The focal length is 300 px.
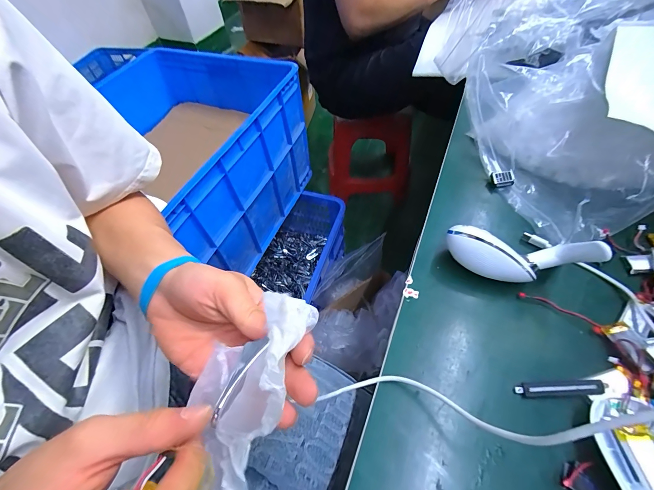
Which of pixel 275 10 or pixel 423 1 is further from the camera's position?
pixel 275 10

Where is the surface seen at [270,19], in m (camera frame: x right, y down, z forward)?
(-0.225, -0.892, 1.185)

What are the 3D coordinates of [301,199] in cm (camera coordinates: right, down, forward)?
(-8.5, -15.1, 99.3)

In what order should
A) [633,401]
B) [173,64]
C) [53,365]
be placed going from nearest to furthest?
[633,401], [53,365], [173,64]

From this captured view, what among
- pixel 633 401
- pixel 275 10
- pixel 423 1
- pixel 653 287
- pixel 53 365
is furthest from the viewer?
pixel 275 10

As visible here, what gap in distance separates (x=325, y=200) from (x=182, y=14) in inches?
68.86

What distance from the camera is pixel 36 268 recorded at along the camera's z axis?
9.14 inches

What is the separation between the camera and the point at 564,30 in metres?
0.416

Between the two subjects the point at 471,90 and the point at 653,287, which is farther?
the point at 471,90

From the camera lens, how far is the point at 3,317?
23.3 cm

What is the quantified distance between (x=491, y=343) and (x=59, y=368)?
0.374 metres

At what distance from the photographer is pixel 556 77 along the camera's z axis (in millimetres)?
348

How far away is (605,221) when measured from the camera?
31.1 centimetres

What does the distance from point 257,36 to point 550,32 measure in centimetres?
119.9

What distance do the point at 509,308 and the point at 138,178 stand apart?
1.374 ft

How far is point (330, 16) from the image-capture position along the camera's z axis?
720mm

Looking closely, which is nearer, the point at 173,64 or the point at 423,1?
the point at 423,1

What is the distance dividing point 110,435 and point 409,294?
25.2 cm

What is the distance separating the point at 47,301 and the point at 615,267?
20.71 inches

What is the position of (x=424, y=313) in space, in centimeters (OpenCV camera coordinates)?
(9.5, 6.7, 29.3)

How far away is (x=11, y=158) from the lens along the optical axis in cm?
21.5

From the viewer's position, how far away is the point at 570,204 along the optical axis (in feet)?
1.115

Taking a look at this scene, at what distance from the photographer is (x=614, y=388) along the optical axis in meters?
0.230
